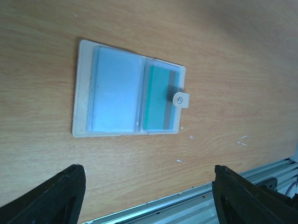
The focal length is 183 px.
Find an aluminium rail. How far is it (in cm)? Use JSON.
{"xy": [195, 201], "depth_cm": 34.5}
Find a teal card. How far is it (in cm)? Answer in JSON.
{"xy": [159, 99], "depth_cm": 25.1}
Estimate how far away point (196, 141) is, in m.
0.32
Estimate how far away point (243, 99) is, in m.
0.39
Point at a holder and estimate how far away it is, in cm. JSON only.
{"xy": [93, 95], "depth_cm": 20.1}
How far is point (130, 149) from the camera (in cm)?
24.5
